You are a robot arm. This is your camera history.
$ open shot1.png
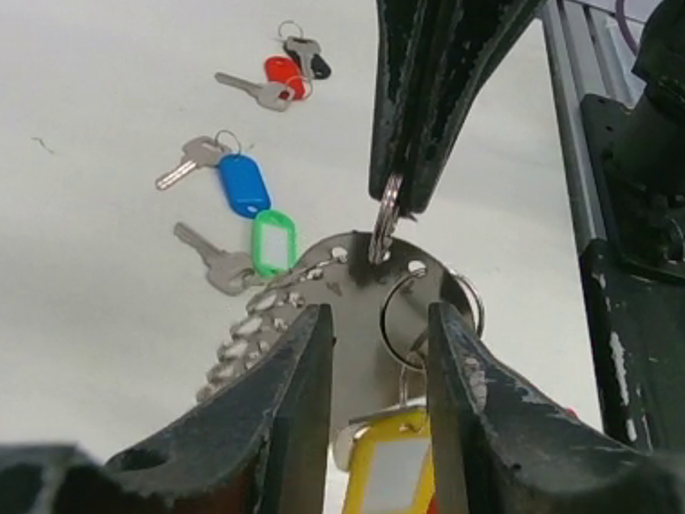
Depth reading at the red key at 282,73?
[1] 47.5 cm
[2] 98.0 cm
1
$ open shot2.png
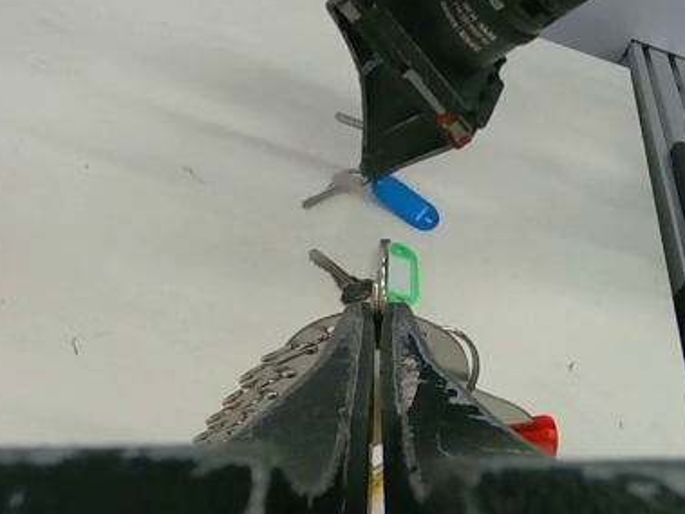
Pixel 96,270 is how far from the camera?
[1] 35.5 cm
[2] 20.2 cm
1
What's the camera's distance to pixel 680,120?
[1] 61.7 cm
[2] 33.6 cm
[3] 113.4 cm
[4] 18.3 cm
1
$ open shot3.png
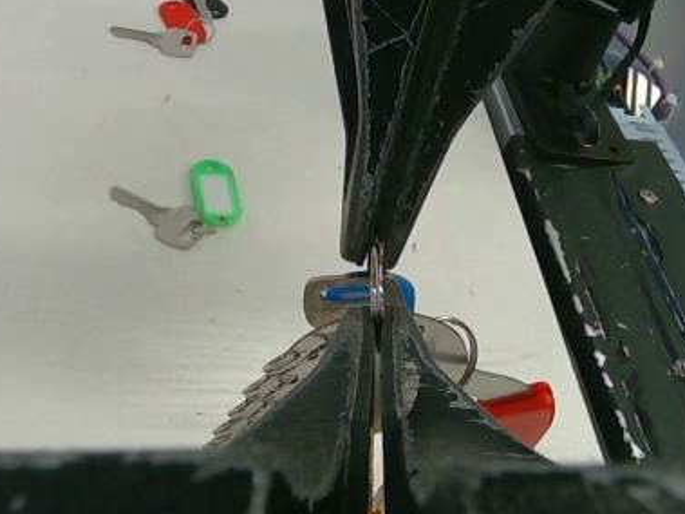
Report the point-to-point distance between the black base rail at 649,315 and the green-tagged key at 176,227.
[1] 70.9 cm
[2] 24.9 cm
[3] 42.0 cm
2
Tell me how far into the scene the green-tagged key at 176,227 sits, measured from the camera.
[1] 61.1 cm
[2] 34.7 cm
2
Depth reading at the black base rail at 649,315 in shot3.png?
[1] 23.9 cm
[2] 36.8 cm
2
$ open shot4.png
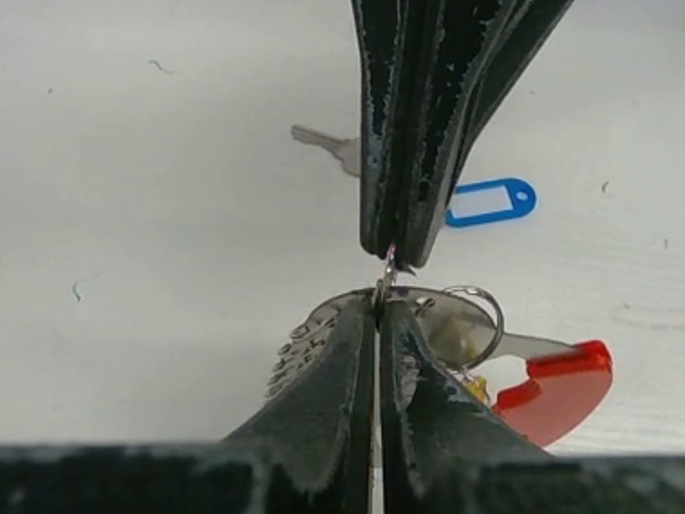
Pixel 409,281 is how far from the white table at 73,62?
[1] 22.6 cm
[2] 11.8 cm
1
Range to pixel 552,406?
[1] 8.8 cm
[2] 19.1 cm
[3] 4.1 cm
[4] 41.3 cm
2
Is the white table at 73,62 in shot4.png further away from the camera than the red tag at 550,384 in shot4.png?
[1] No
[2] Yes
2
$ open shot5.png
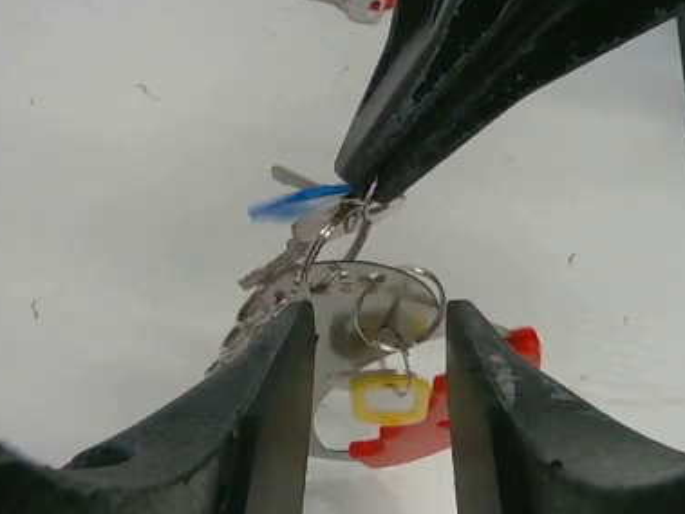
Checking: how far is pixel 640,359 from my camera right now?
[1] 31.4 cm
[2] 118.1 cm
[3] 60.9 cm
1
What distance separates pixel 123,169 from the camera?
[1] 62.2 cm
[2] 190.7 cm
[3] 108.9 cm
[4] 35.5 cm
4
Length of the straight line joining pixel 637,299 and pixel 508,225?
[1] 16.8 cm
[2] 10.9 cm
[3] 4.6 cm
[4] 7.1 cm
4
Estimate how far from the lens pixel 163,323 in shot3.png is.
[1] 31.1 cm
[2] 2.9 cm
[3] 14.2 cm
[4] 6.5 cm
1
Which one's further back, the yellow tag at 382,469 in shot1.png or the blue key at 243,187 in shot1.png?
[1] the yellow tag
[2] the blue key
2
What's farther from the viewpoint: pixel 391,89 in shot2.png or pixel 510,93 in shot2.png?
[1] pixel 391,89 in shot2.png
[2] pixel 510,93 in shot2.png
2
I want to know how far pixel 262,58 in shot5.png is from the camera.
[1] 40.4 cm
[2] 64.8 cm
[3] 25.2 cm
1
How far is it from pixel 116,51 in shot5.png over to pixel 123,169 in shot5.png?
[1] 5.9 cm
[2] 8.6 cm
2
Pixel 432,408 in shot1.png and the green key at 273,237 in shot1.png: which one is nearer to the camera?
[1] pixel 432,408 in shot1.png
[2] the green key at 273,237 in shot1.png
1
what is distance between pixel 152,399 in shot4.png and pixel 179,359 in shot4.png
1.9 cm
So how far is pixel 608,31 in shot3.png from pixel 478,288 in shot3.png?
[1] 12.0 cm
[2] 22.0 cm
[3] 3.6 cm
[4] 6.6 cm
2
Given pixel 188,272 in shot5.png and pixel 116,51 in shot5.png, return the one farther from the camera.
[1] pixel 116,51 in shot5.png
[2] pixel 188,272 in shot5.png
1
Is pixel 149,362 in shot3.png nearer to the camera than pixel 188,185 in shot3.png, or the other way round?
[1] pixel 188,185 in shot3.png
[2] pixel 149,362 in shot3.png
2
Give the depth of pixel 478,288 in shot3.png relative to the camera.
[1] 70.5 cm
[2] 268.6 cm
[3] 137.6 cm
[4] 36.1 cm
4
